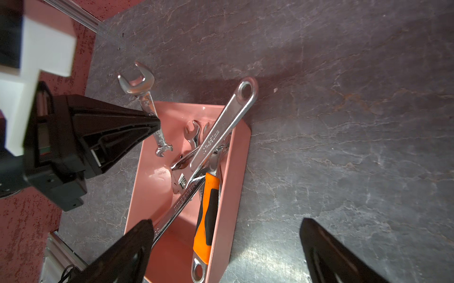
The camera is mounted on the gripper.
Relative to the gripper, where exactly is the large adjustable wrench @ (221,130): left/right, above/below, ahead/behind? Answer in cm.
Answer: 0.5cm to the left, 1.0cm up, 11.6cm forward.
If you want to line up with the small open-end wrench @ (146,98), is it a left or a right move?
Answer: Left.
How far forward, along the gripper's axis, is the small open-end wrench @ (146,98) from the tips of the jaws? Answer in cm.
Answer: Approximately 12.1cm.
